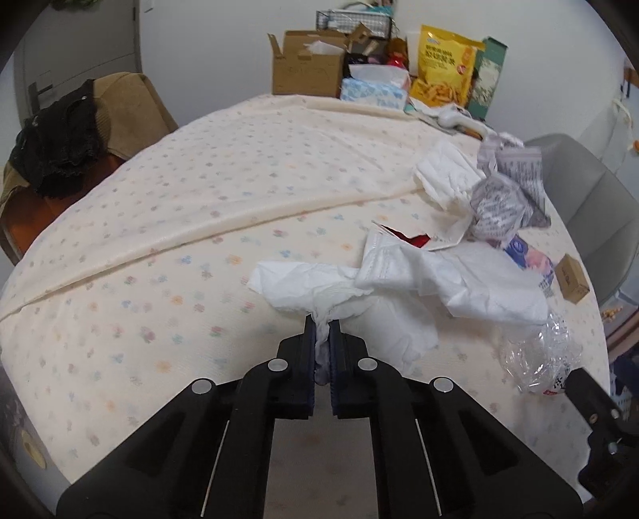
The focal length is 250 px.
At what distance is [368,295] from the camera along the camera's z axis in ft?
0.433

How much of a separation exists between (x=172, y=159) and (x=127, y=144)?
242 millimetres

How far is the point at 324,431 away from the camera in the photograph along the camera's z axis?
9.9cm

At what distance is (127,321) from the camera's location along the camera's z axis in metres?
0.123

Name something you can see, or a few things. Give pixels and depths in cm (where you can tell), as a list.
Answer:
- flowered tablecloth (167, 224): 16.6 cm
- white tissue (319, 286): 14.9 cm
- crumpled printed paper (507, 200): 11.5 cm
- torn red wrapper (411, 240)

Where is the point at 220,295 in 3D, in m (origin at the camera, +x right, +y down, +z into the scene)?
(-0.063, 0.025, 0.146)

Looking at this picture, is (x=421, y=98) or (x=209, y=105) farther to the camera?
(x=209, y=105)

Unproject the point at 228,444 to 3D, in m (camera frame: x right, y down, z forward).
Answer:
(-0.021, 0.044, 0.042)

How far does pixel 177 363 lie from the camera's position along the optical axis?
113mm

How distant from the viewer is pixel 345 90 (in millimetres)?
437

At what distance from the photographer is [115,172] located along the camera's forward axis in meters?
0.228

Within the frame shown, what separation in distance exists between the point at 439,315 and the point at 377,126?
1.145ft

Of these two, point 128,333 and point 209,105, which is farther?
point 209,105

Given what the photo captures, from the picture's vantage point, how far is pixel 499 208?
12.2 cm

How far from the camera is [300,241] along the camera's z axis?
0.182m

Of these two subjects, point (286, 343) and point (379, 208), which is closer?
point (286, 343)

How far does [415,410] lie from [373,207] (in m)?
0.181

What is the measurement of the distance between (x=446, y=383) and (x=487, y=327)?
4.40 inches
